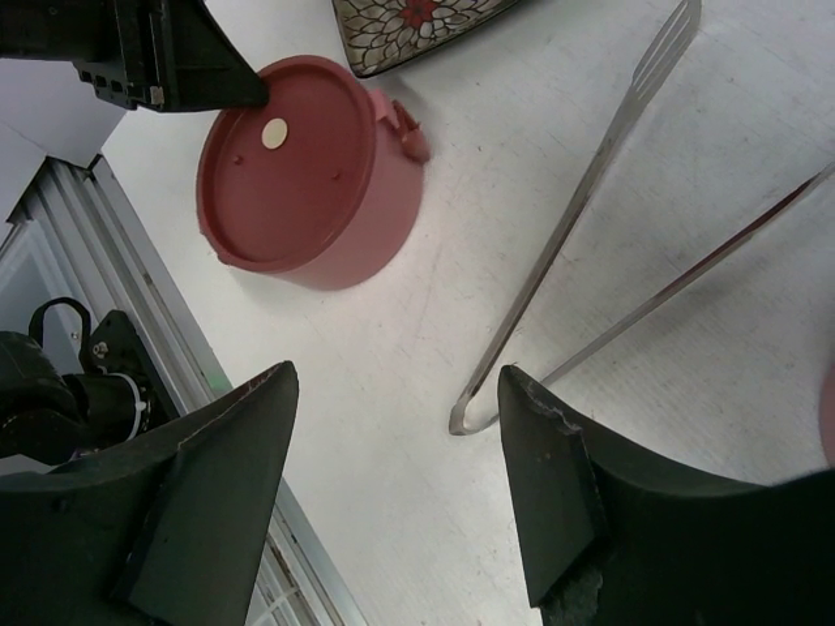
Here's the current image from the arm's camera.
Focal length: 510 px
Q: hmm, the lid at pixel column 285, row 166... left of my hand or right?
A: Hmm, left.
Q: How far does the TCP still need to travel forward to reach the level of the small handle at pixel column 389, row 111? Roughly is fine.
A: 0.21 m ahead.
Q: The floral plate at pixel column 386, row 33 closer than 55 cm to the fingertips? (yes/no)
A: Yes
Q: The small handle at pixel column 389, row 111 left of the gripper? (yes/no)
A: Yes
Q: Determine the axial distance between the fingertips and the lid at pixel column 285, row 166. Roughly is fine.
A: It's 0.21 m.
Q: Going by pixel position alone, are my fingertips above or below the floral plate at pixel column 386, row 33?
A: In the shot, the fingertips are below the floral plate at pixel column 386, row 33.
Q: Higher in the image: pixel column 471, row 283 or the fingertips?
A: In the image, pixel column 471, row 283 appears higher than the fingertips.
